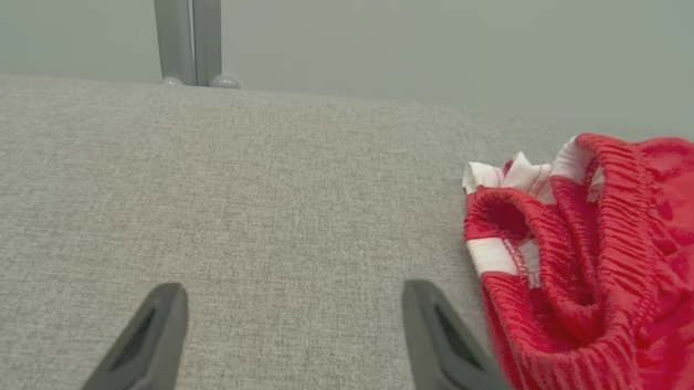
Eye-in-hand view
(1) From the camera, how far is the spot at pixel 135,70, in cm? Round it. Answer in JSON.
Solution: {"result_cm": 55}
(2) What's the camera depth reading for the spot at pixel 349,377, in cm? Round it. Answer in JSON.
Solution: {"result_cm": 16}
(3) Estimate how far from the lens the spot at pixel 149,48 is. Answer in cm. Round it. Answer in JSON.
Solution: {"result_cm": 54}
(4) dist the spot at pixel 149,48 to the spot at pixel 349,377, in cm? Round it. Answer in JSON.
Solution: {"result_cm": 48}
(5) In the actual world, the spot at pixel 441,267 is how far from the spot at pixel 135,70, in cm? Round it. Answer in JSON.
Solution: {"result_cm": 46}
(6) Camera distance of the spot at pixel 581,11, in cm? Round it. Answer in JSON.
Solution: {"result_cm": 58}
(7) Which object has the greater depth, the spot at pixel 441,267 or the spot at pixel 118,123? Answer in JSON.
Solution: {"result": "spot at pixel 118,123"}
(8) Depth reading at the spot at pixel 254,169, in cm? Round it. Answer in JSON.
Solution: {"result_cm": 24}
